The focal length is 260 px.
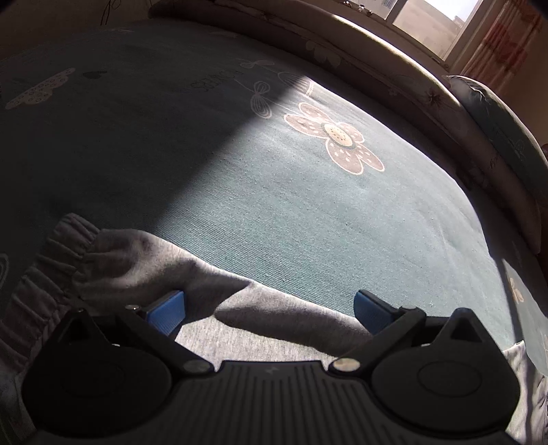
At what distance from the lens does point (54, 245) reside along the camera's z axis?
3.78 inches

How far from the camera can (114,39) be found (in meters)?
0.36

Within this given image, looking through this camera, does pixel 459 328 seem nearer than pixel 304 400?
No

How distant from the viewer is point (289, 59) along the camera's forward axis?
0.60 m

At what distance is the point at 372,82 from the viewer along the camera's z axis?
0.67 m

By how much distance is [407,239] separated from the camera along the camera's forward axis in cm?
27.8

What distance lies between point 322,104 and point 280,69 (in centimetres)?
15.0

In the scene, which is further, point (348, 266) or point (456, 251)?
point (456, 251)

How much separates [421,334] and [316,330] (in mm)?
83

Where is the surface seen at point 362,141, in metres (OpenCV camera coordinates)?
(0.156, -0.153, 0.400)

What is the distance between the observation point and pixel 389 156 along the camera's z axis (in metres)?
0.42

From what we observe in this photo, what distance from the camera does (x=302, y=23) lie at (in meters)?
0.63

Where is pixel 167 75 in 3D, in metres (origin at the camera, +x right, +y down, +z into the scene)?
(-0.155, -0.233, 0.309)

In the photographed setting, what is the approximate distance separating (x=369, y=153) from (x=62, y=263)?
418 millimetres

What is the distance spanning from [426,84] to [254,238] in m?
0.81

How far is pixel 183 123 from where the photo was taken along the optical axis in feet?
0.82

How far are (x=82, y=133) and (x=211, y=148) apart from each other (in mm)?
140

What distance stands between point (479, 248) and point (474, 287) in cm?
14.8

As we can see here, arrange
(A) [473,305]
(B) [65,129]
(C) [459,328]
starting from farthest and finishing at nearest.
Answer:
(A) [473,305] → (B) [65,129] → (C) [459,328]

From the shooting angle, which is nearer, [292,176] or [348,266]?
[348,266]

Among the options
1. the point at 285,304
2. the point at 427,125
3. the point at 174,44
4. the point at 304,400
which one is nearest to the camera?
the point at 304,400

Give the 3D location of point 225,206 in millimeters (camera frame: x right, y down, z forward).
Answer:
(-37, -20, 205)

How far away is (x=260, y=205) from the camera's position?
220 millimetres
